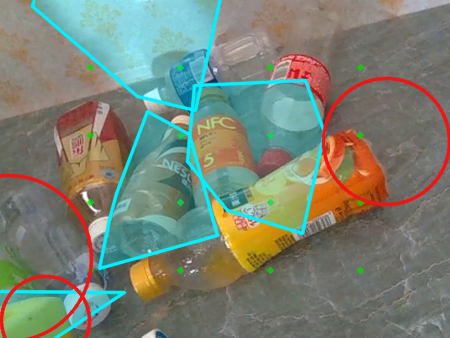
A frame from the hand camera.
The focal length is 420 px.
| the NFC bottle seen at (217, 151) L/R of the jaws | Left |
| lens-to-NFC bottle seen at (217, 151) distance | 35.8 centimetres |
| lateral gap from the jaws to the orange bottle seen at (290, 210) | Right 0.8 centimetres |
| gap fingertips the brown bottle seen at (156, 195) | 27.4 centimetres |
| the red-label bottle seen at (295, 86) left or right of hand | Right |
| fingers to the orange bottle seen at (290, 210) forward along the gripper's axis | 18.8 centimetres |
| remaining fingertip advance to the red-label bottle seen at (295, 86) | 30.8 centimetres |
